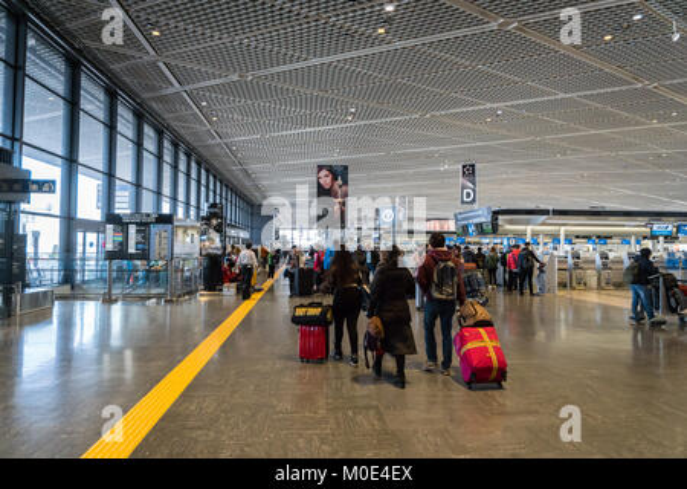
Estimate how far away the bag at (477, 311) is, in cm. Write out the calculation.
Edge pixels: (457, 317), (492, 317)
Actual span ≈ 36.2 cm
Span in pixels = 492 - 457 = 35 px
Focal length ≈ 420 px
Depth = focal length × actual span / span in pixels = 420 × 36.2 / 35 = 434.4 cm
